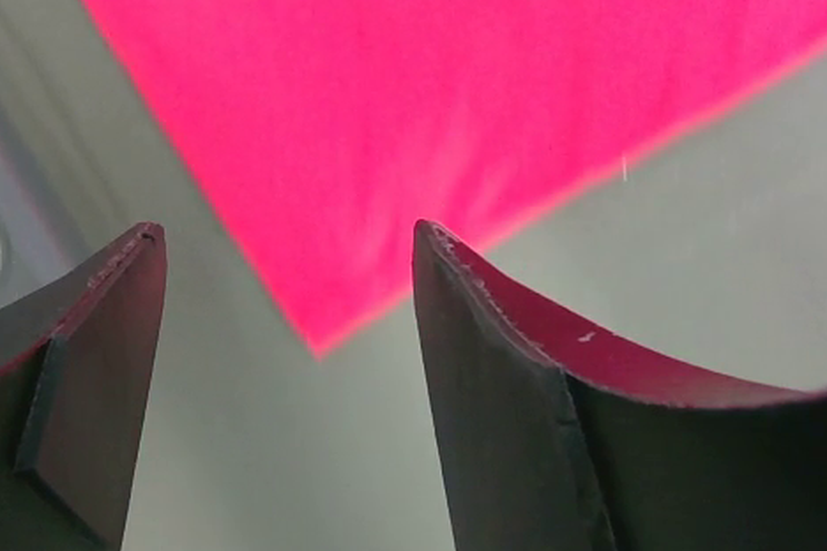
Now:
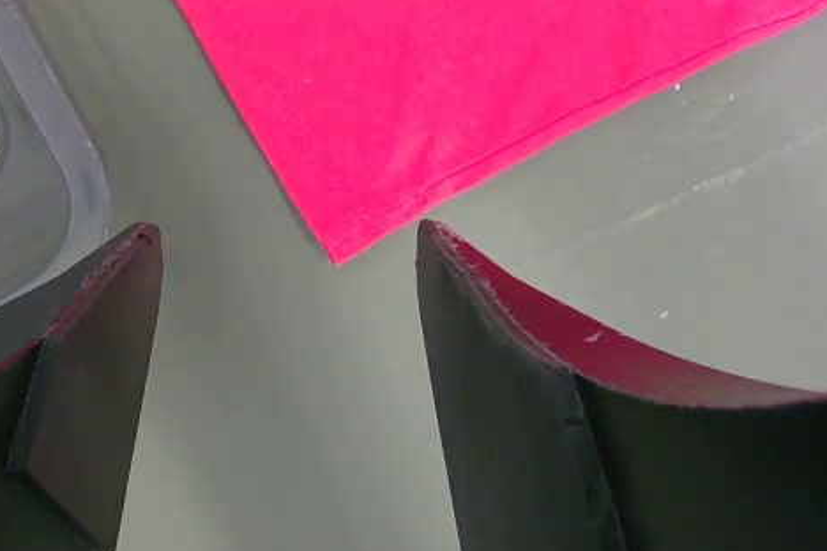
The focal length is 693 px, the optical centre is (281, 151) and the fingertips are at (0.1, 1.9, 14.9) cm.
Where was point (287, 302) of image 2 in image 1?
[272, 389]
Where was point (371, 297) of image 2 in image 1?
[351, 380]
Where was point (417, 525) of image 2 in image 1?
out of view
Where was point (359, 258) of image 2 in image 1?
[337, 344]
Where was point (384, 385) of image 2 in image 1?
[368, 464]
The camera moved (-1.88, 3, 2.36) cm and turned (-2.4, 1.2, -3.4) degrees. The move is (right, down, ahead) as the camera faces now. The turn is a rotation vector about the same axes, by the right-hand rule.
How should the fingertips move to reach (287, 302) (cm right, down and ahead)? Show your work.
Match in image 1: (272, 389)
Lens distortion: small
With the camera's turn undone = (272, 389) rotated by (2.4, -1.2, 3.4) degrees = (245, 356)
Parallax in y = 356 − 302 = 54 px
Pixels from centre = 356 − 151 = 205 px
Depth = (focal length × move down − pixels from centre × move ahead) ÷ parallax = (693 × 3 − 205 × 2.36) ÷ 54 = (2079 − 483.8) ÷ 54 = 1595.2 ÷ 54 = 29.5 cm
Right of the camera = (x − centre x) × depth ÷ focal length = (287 − 281) × 29.5 ÷ 693 = 0.3 cm
Down from the camera = (y − centre y) × depth ÷ focal length = (302 − 151) × 29.5 ÷ 693 = 6.4 cm
Offset = (right, down, depth) − fingertips = (0.3, 6.4, 29.5) − (0.1, 1.9, 14.9) = (0.2, 4.5, 14.6) cm
Between the fingers? no
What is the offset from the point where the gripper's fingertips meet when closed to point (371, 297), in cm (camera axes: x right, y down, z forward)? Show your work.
Match in image 1: (351, 380)
Lens distortion: small
With the camera's turn undone = (351, 380) rotated by (2.4, -1.2, 3.4) degrees = (323, 351)
Parallax in y = 351 − 297 = 54 px
Pixels from centre = 351 − 151 = 200 px
Depth = (focal length × move down − pixels from centre × move ahead) ÷ parallax = (693 × 3 − 200 × 2.36) ÷ 54 = (2079 − 472) ÷ 54 = 1607 ÷ 54 = 29.8 cm
Right of the camera = (x − centre x) × depth ÷ focal length = (371 − 281) × 29.8 ÷ 693 = 3.9 cm
Down from the camera = (y − centre y) × depth ÷ focal length = (297 − 151) × 29.8 ÷ 693 = 6.3 cm
Offset = (right, down, depth) − fingertips = (3.9, 6.3, 29.8) − (0.1, 1.9, 14.9) = (3.8, 4.4, 14.9) cm
Between the fingers? no
